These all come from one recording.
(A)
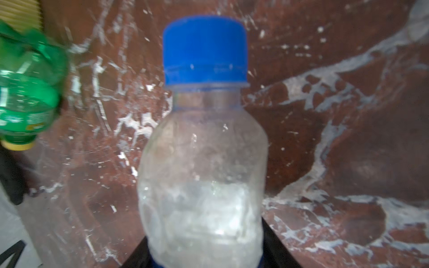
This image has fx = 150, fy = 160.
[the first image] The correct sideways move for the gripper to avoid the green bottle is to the right.
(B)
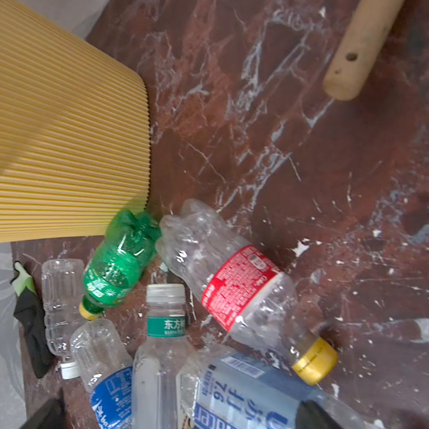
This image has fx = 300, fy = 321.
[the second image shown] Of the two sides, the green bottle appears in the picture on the left.
